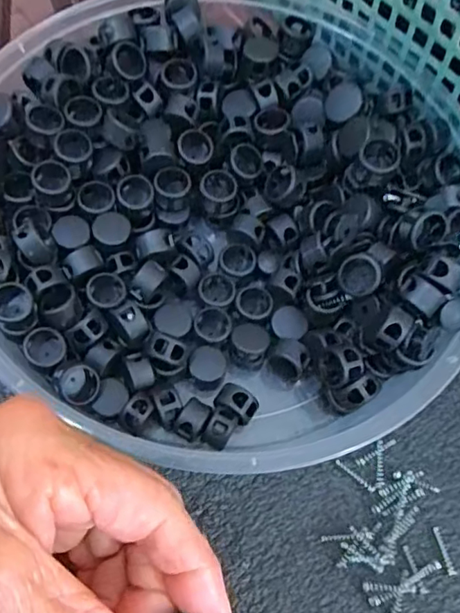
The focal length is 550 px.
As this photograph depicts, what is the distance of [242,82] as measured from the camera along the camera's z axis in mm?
293

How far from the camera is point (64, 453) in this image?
135mm

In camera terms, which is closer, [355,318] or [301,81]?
[355,318]

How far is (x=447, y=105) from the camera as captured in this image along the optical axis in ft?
0.981

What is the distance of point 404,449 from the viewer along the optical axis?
9.39 inches

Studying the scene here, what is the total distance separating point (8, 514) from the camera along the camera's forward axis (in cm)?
12.8

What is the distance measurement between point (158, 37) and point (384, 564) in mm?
258

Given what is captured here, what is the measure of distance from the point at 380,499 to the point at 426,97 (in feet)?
0.655

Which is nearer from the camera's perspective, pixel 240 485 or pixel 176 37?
pixel 240 485

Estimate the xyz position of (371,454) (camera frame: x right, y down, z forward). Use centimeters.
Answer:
(6.0, 6.5, 23.3)

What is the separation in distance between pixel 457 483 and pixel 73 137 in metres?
0.226

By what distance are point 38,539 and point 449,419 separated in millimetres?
186

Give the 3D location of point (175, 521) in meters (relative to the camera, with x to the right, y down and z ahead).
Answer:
(-0.015, 0.061, 0.145)

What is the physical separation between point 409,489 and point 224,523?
3.10 inches

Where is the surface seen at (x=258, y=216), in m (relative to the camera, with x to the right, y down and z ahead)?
(0.012, -0.038, 0.267)

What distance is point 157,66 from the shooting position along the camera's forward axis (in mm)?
282

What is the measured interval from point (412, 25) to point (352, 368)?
166 mm

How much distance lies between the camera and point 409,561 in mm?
214

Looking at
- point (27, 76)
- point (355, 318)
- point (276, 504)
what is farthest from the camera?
point (27, 76)

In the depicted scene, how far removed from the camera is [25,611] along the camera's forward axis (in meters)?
0.123

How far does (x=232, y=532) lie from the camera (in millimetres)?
212

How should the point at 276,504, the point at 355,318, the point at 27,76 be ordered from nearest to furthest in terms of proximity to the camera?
the point at 276,504, the point at 355,318, the point at 27,76
